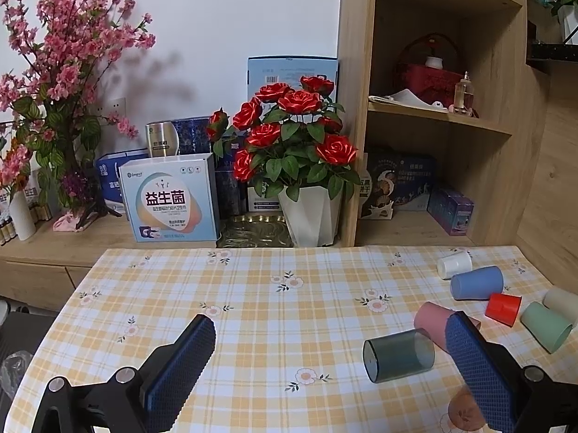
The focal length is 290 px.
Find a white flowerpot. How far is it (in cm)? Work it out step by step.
Position in the image: (313, 216)
Endpoints: (286, 220), (338, 213)
Size in pixels = sqrt((338 - 286)^2 + (220 - 213)^2) = 52 px
Physical size ≈ 13.2 cm
Distance from the camera = focal length * physical size / size in pixels = 290 * 13.2 / 52 = 73.6 cm
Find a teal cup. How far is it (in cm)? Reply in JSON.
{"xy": [551, 329], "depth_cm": 39.6}
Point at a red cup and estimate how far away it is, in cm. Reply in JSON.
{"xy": [502, 308], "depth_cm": 47.2}
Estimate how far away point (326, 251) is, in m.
0.70
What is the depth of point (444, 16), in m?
0.72
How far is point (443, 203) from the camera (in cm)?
90.0
